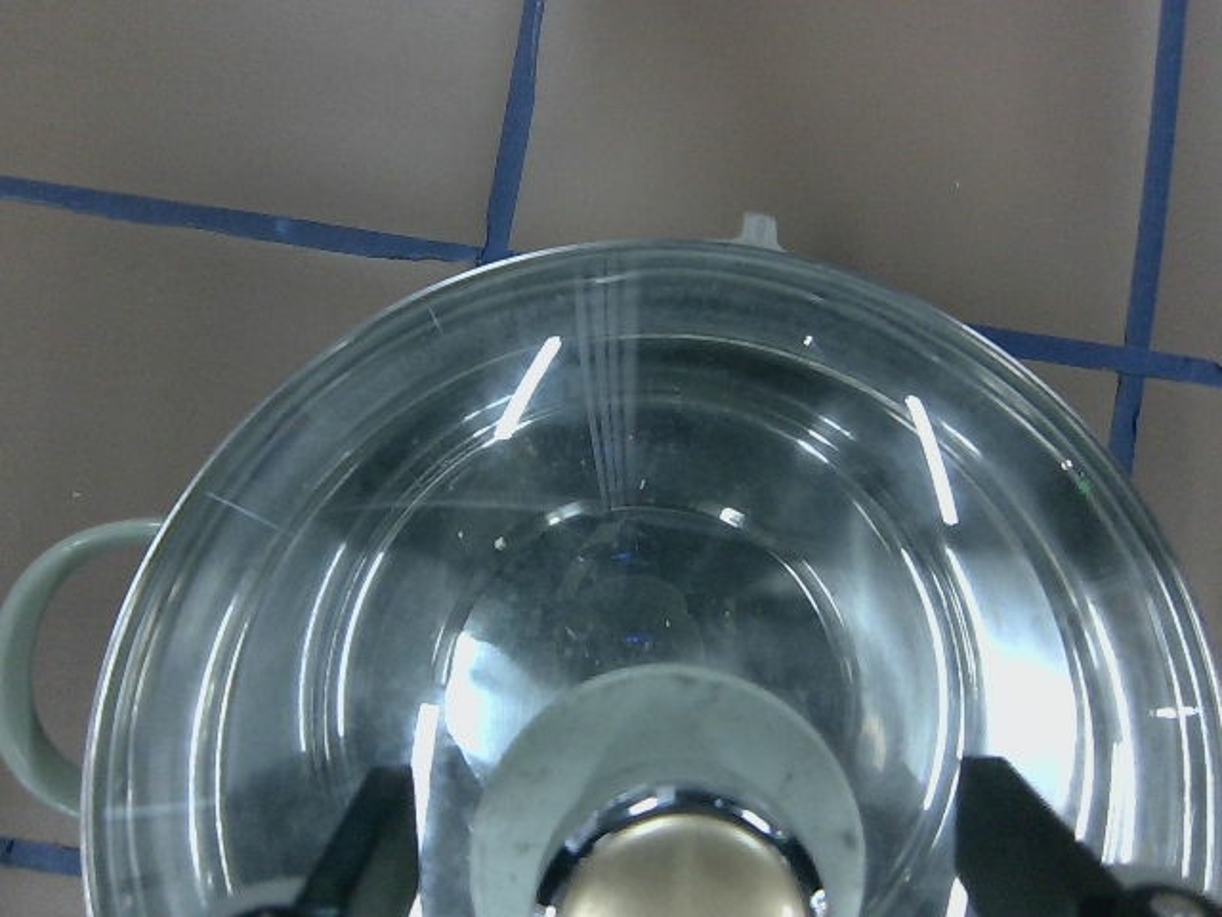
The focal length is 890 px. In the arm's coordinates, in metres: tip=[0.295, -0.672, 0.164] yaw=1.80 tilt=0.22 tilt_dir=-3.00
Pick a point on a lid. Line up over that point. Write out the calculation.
Lid: pixel (587, 463)
Going straight down, the gripper lands at: (680, 778)
Gap right in the picture ≈ -0.017 m
Gap up in the picture ≈ 0.064 m
Picture right, in the arm's axes = (cos(yaw), sin(yaw)) = (cos(1.80), sin(1.80)) = (-0.227, 0.974)
Picture up, in the arm's axes = (-sin(yaw), cos(yaw)) = (-0.974, -0.227)
Move = gap right * picture right + gap up * picture up = -0.017 * (-0.227, 0.974) + 0.064 * (-0.974, -0.227) = (-0.058, -0.031) m
New position = tip + move = (0.295, -0.672) + (-0.058, -0.031) = (0.237, -0.703) m
Distance to move = sqrt((-0.058)^2 + (-0.031)^2) = 0.066 m
Lined up to begin with (within 0.02 m)? 0.066 >= 0.02, so no
